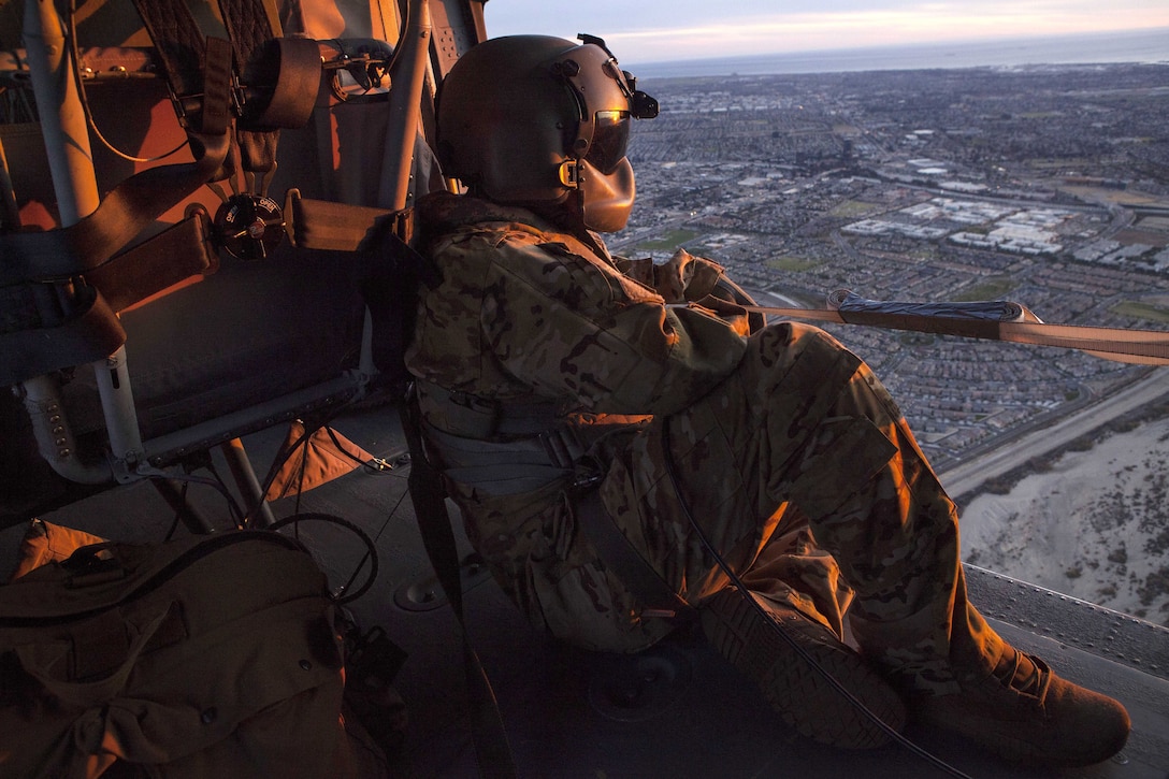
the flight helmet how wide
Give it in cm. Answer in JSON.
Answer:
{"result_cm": 29}
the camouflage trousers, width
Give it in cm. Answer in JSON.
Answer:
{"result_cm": 38}
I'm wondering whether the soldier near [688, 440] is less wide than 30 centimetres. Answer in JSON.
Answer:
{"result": false}
